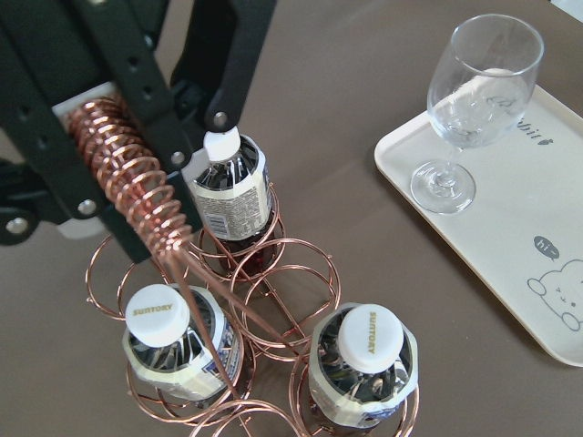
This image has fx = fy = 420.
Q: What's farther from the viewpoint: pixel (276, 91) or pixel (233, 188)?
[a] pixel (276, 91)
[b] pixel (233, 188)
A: [a] pixel (276, 91)
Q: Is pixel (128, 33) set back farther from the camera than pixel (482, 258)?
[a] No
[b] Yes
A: [a] No
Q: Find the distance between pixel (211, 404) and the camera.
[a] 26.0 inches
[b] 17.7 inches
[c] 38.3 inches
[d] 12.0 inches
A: [d] 12.0 inches
